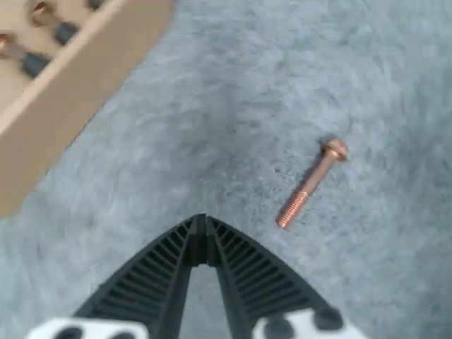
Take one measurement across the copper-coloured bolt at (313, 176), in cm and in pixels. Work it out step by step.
Physical size ≈ 7.4 cm
Endpoints: (276, 221), (342, 142)
Apparent size = √((342 - 276)² + (221 - 142)²) = 103 px
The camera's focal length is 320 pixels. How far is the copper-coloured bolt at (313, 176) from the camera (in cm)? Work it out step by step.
Depth = focal length · physical size / apparent size = 320 · 7.4 / 103 = 23.0 cm
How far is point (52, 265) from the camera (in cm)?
21.5
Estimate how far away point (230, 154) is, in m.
0.237
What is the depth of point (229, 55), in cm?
25.0
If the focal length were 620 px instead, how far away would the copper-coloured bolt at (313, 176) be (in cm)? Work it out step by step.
Depth = focal length · physical size / apparent size = 620 · 7.4 / 103 = 44.5 cm
